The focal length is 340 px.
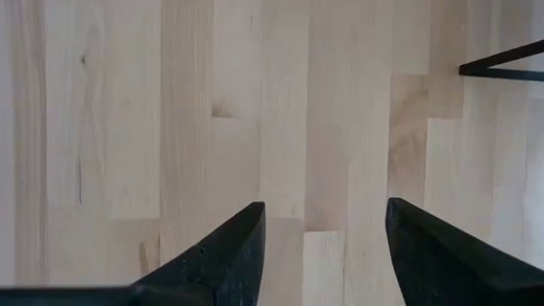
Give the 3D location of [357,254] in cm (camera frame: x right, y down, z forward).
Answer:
(9.3, 10.9, 36.0)

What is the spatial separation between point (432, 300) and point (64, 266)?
32.9 cm

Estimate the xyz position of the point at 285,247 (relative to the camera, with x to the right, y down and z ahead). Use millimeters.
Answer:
(14, 97, 346)

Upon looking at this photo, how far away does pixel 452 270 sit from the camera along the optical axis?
6.7cm

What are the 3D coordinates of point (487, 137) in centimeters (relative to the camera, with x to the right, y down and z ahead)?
(25.6, -1.8, 38.8)

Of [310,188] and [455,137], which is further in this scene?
[455,137]

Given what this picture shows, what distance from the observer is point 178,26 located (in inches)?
12.74

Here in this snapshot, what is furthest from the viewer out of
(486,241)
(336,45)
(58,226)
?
(486,241)

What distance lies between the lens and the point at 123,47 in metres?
0.315

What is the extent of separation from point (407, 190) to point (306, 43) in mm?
192

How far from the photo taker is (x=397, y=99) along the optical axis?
0.365 metres

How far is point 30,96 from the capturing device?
303mm

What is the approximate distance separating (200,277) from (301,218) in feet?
0.961

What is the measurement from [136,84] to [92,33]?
0.057 m

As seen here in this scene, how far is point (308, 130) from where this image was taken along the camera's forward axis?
1.141ft

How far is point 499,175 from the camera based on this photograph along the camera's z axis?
1.284ft

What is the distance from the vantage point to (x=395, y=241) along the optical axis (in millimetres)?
94

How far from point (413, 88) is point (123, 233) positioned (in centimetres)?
33.0

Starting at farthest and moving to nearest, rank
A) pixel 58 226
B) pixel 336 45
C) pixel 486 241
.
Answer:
1. pixel 486 241
2. pixel 336 45
3. pixel 58 226

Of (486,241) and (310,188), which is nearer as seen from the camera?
(310,188)

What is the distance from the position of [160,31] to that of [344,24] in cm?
18.1

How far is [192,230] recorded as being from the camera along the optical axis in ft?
1.077

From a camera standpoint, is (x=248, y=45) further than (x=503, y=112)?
No
